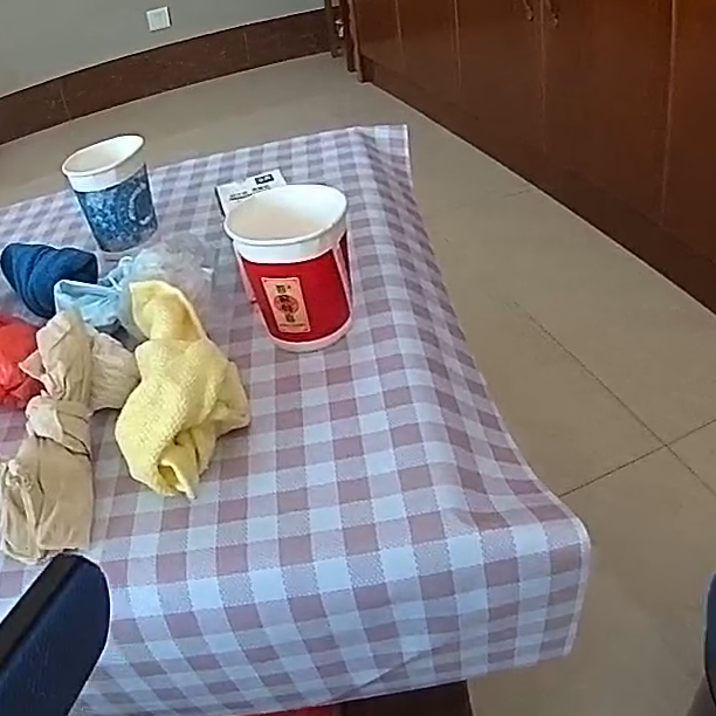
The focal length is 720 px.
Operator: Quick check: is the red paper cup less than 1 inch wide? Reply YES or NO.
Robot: NO.
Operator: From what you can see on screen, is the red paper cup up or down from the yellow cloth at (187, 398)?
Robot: Up.
